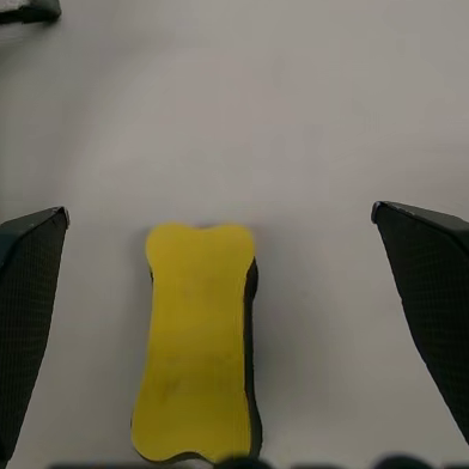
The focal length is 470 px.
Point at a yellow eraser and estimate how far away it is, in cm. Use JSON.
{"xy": [194, 343], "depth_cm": 14.7}
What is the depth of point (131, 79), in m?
0.20
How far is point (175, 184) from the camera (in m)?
0.19
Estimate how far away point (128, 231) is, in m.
0.18
